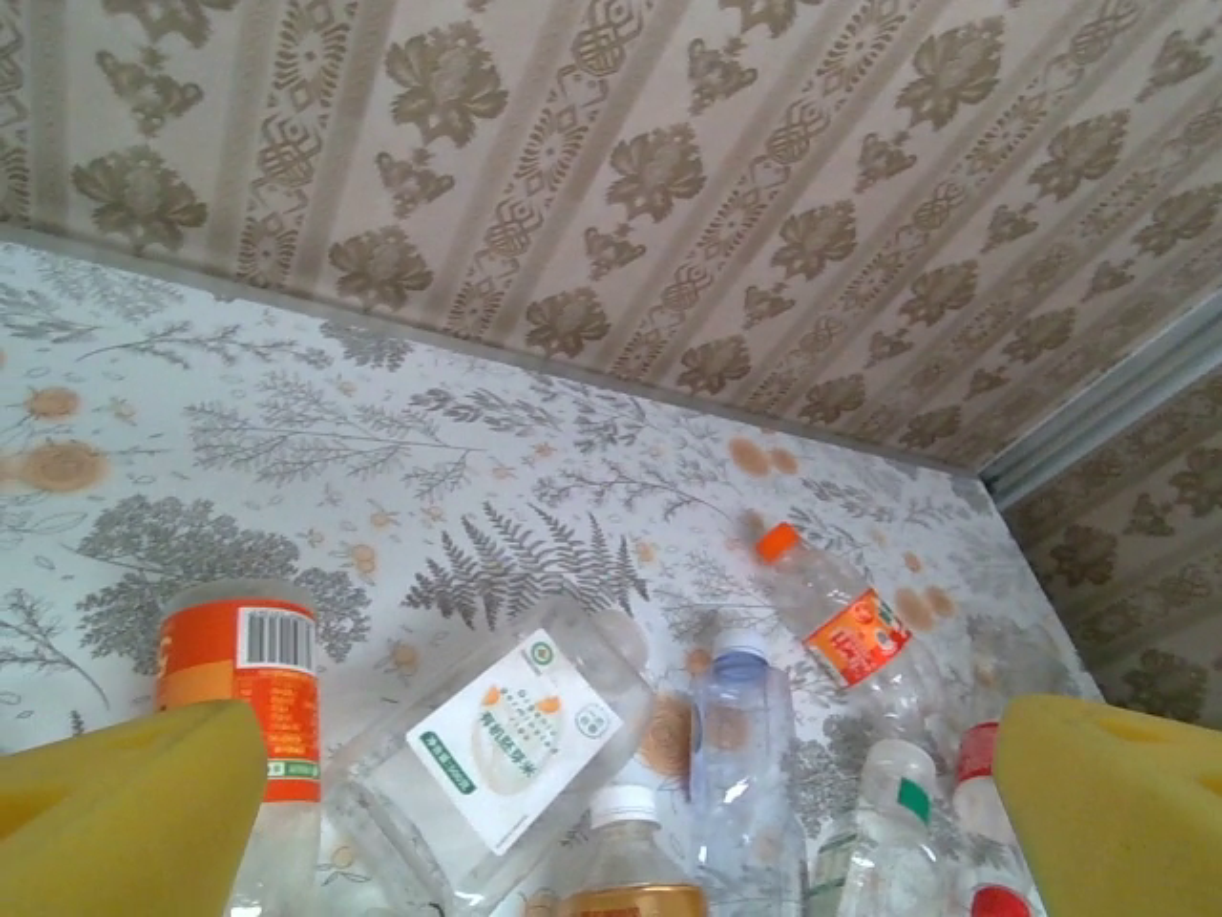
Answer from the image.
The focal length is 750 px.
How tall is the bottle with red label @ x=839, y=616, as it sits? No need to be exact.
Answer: It stands 0.06 m high.
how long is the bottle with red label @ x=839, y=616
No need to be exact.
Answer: It's 0.20 m long.
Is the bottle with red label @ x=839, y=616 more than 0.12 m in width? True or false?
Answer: False.
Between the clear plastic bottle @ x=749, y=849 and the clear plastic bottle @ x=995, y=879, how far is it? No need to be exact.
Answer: Just about 0.19 m.
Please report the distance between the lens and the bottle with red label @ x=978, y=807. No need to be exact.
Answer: Close to 0.47 m.
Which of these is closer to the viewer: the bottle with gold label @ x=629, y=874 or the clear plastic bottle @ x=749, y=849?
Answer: The bottle with gold label is nearer.
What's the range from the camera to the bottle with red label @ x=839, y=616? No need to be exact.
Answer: Depth: 0.48 m.
